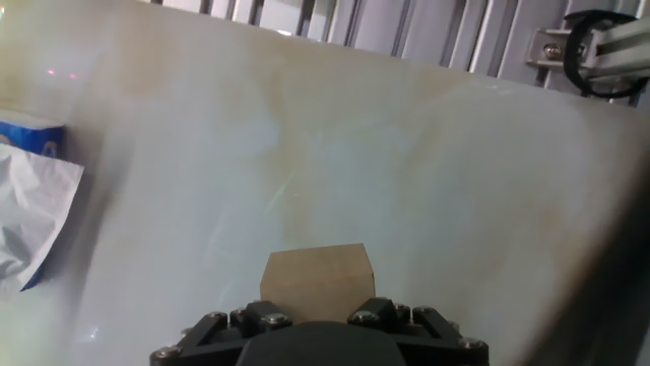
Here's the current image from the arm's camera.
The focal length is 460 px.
| viewer distance to the surface at (512, 159) | 0.388 metres |
| the surface at (287, 48) camera distance | 0.378 metres |
| measured distance the surface at (205, 312) to the surface at (603, 162) | 0.363 metres |
